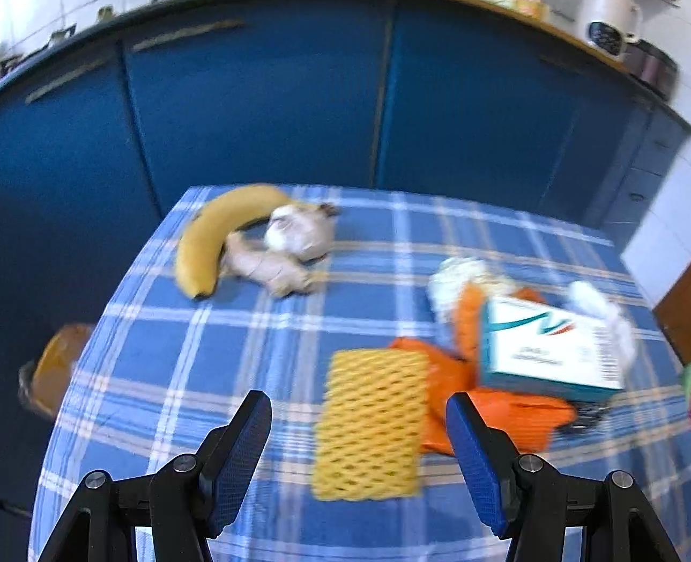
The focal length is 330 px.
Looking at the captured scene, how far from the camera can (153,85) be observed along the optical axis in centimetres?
34.6

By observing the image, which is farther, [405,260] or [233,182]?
[233,182]

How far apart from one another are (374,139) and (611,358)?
0.48m

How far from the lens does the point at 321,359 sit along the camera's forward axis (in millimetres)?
213

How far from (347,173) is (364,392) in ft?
1.51

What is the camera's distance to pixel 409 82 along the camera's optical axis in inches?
17.86

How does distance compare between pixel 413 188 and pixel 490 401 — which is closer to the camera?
pixel 490 401

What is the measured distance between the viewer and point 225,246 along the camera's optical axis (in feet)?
0.88

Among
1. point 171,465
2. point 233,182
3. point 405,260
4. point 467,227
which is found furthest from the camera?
point 233,182

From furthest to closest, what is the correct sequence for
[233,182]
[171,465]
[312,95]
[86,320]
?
[86,320]
[233,182]
[312,95]
[171,465]

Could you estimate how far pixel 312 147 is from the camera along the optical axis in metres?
0.50

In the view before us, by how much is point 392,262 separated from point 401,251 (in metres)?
0.02

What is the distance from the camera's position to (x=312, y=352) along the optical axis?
8.51 inches

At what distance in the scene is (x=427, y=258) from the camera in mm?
283

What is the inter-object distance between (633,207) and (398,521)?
1.35 meters

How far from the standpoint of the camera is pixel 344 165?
21.43 inches

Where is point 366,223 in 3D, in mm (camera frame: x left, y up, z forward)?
(-20, 55, 313)

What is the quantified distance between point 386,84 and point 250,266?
0.39 meters

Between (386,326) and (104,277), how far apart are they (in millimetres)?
586

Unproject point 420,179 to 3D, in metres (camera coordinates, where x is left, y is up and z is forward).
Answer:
(-0.140, 0.196, 0.602)

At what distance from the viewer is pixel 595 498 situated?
2.09 inches

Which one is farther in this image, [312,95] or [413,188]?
[413,188]

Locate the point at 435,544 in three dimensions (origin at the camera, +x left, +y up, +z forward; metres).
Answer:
(-0.047, -0.140, 0.131)
